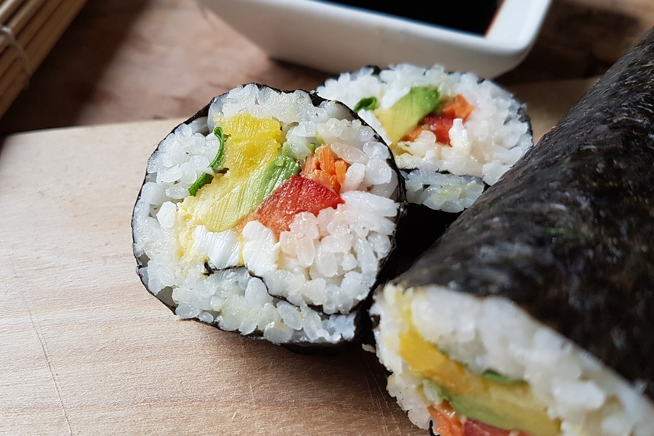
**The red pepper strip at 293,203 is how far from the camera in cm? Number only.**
15.9

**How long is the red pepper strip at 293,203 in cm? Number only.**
1.7

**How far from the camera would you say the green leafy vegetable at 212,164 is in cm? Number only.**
16.5

